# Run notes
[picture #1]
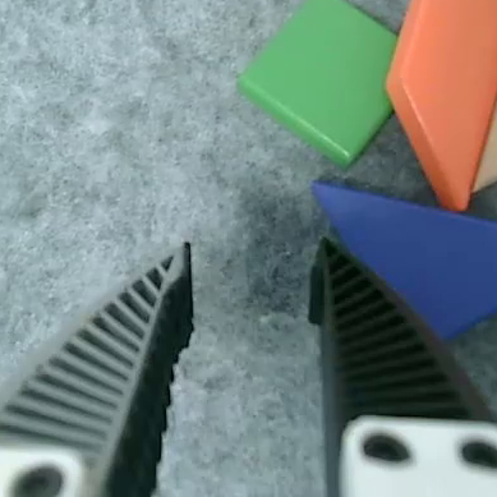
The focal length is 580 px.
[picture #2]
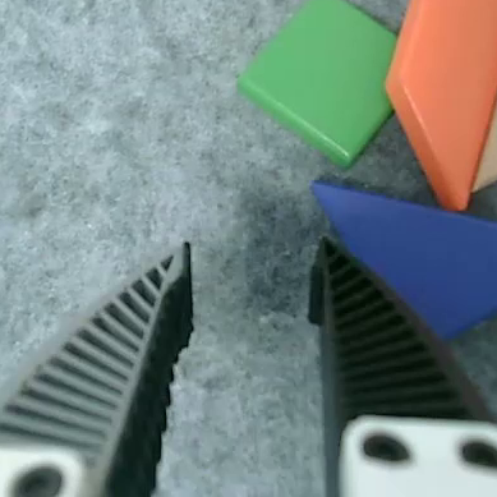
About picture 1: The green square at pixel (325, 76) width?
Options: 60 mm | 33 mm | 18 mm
33 mm
